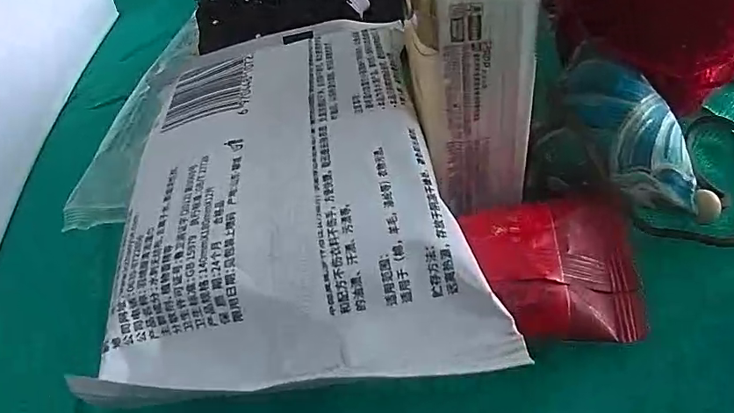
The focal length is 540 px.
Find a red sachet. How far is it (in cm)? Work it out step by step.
Position in the image: (560, 264)
Edges: (541, 202), (565, 339)
Apparent size = sqrt((565 - 541)**2 + (339 - 202)**2) = 139 px
Real size ~ 3.4 cm
Depth = focal length * real size / apparent size = 540 * 3.4 / 139 = 13.2 cm
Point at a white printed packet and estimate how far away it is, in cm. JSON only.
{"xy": [297, 220], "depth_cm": 11.3}
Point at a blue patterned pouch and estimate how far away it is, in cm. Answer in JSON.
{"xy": [622, 132], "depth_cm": 13.7}
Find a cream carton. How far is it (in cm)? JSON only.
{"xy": [481, 70], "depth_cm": 12.3}
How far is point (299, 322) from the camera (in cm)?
10.4
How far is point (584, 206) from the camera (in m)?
0.136
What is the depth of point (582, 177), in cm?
14.7
